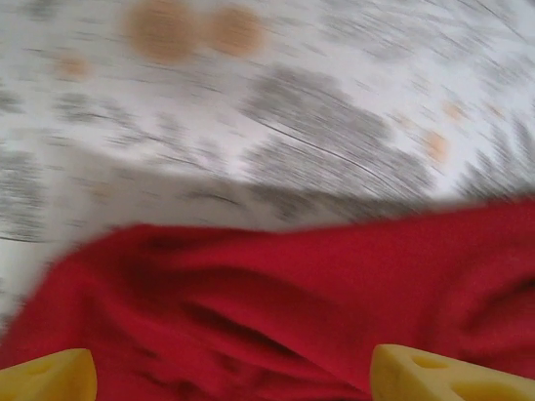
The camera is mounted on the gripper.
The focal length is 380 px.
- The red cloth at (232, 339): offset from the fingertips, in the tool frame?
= 0.1in to the right; 2.7in down; 3.3in forward.
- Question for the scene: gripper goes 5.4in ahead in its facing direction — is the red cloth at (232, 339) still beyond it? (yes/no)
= No.
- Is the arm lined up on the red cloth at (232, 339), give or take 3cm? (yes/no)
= No.
